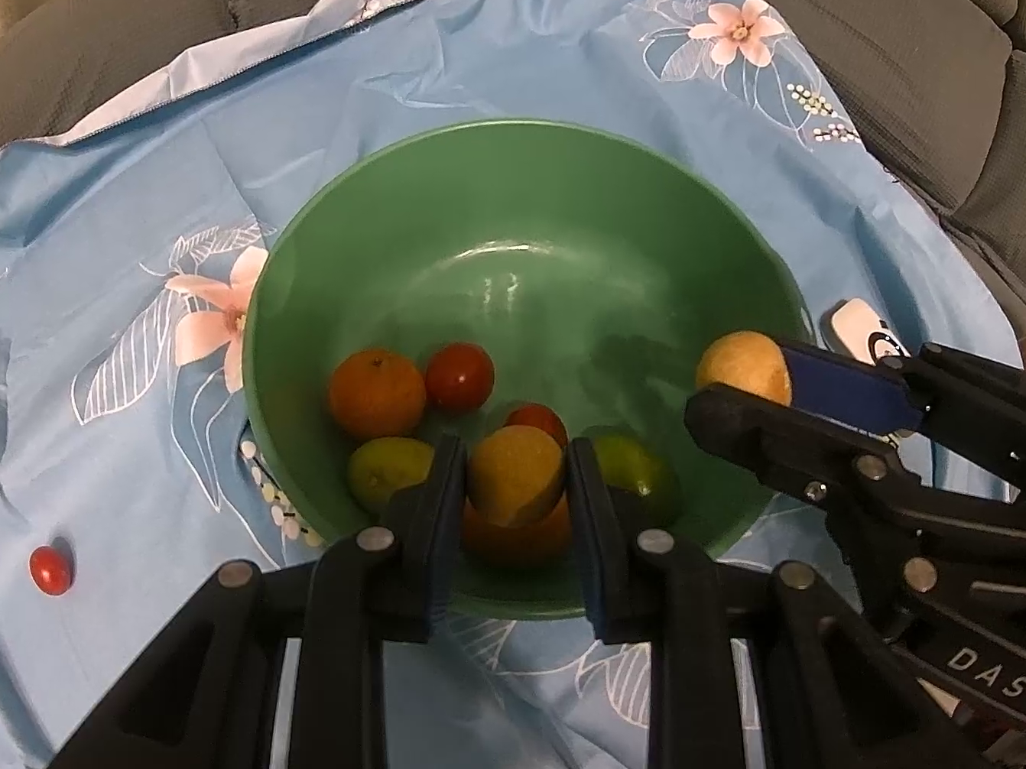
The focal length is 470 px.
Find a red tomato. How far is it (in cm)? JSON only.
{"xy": [458, 370], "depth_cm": 19.3}
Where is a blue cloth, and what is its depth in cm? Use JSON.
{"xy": [700, 91], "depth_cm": 42.1}
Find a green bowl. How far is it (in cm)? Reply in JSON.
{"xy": [564, 249], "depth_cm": 24.7}
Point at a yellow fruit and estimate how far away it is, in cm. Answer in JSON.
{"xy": [742, 360], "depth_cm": 10.6}
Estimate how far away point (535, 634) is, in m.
0.157
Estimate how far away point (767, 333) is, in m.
0.172
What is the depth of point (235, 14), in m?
0.330
